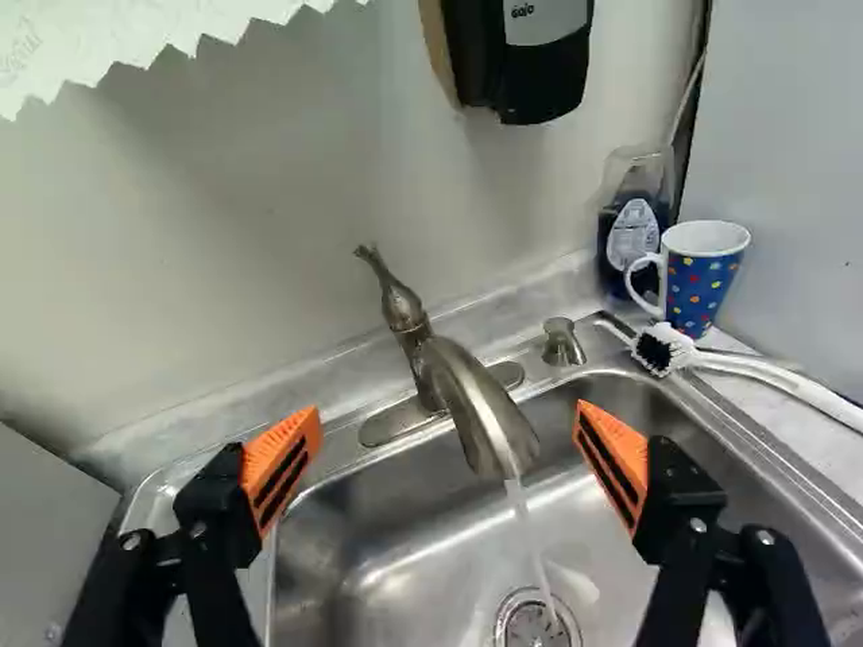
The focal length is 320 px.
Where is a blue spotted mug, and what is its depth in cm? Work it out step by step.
Position in the image: (699, 259)
Edge pixels: (659, 317), (704, 221)
Apparent size = sqrt((704 - 659)**2 + (317 - 221)**2) = 106 px
Real size ~ 13.4 cm
Distance = focal length * real size / apparent size = 320 * 13.4 / 106 = 40.5 cm
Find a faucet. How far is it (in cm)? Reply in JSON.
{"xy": [499, 438], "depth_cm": 20.9}
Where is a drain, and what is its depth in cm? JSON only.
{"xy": [522, 626], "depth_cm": 43.8}
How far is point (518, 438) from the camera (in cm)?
21.0
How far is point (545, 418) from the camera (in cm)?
48.1
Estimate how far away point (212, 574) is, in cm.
9.0
